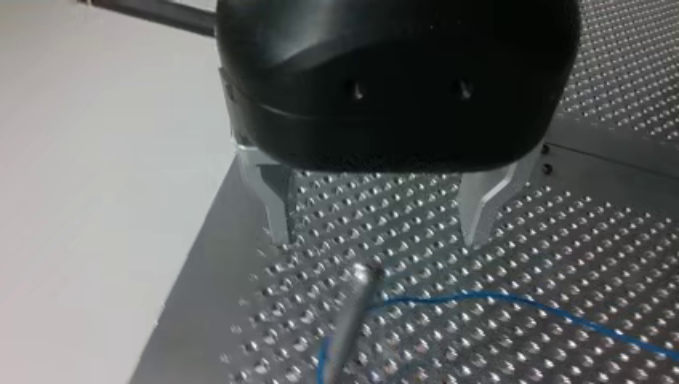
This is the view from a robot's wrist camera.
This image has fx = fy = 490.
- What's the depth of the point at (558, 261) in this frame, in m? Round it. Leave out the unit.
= 0.40
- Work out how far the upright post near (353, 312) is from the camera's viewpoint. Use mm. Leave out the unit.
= 191
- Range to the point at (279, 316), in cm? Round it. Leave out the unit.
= 33
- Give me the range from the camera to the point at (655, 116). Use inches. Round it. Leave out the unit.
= 23
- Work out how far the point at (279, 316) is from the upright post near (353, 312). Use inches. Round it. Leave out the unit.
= 6
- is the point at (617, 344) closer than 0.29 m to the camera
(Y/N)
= N
